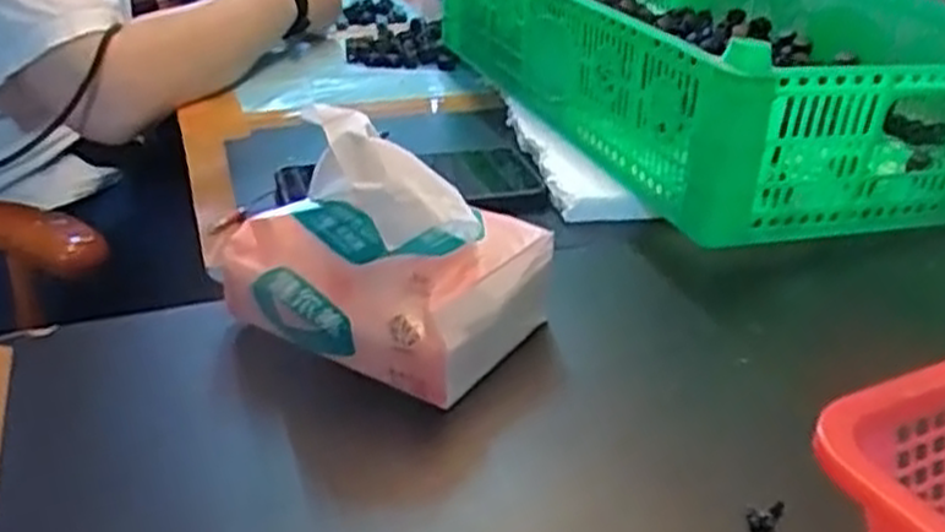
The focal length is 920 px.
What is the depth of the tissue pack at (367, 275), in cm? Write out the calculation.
Edge pixels: (253, 215), (500, 361)
Actual size ≈ 13.6 cm
Apparent size = √((500 − 253)² + (361 − 215)²) = 287 px
Distance from the camera = focal length × actual size ÷ apparent size = 920 × 13.6 ÷ 287 = 43.6 cm
